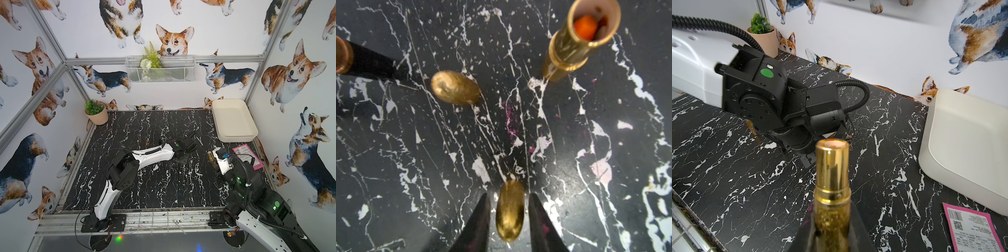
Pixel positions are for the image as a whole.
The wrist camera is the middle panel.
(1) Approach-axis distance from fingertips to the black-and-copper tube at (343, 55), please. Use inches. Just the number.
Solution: 1.2
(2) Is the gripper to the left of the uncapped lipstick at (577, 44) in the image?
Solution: Yep
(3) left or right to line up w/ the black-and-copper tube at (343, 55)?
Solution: left
